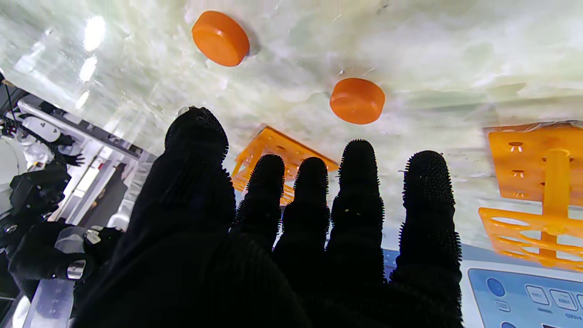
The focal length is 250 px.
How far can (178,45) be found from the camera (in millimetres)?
195

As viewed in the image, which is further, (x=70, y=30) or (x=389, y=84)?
(x=70, y=30)

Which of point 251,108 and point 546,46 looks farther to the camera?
point 251,108

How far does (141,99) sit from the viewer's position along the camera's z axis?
0.357 metres

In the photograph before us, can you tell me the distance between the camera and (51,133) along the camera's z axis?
1417mm

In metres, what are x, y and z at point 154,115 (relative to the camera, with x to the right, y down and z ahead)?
(-0.226, -0.080, 0.415)

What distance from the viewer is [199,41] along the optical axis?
0.157m

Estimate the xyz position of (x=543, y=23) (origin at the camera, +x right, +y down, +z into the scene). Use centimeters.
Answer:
(9.5, -5.2, 9.0)

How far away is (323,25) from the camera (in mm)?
128

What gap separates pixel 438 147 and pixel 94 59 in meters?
0.367

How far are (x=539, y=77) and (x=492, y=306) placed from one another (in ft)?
1.701

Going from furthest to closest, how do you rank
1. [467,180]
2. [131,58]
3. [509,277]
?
[509,277] > [131,58] > [467,180]

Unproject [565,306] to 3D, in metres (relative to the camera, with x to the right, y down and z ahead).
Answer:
(0.452, 0.235, 0.395)

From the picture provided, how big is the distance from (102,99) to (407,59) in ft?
1.671

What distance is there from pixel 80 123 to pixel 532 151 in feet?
5.668

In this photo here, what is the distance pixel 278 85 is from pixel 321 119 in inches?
1.95

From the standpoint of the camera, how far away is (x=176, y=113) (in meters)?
0.356

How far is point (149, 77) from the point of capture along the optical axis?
274mm

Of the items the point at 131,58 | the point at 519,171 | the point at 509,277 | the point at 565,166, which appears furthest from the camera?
the point at 509,277

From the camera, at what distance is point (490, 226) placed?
0.467 feet

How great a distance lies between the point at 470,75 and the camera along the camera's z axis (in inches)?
4.84

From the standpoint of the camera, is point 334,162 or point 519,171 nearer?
point 519,171

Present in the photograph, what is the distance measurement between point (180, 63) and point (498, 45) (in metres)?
0.222
